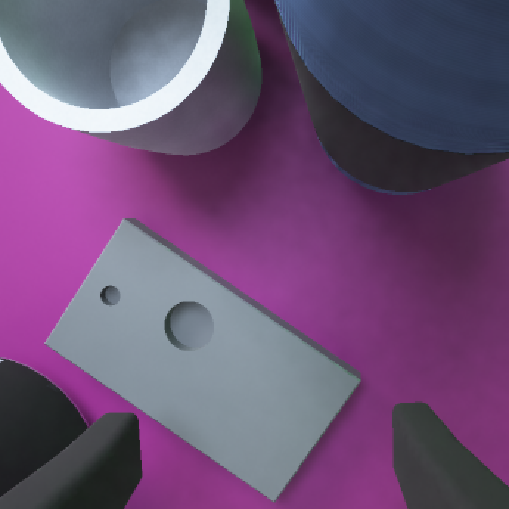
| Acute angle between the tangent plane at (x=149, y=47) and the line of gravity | 90° |
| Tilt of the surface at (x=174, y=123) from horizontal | 89° |
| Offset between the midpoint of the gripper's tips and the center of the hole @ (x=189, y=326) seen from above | 3.4 centimetres |
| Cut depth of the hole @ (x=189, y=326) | 0.5 centimetres |
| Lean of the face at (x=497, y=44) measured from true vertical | 22° |
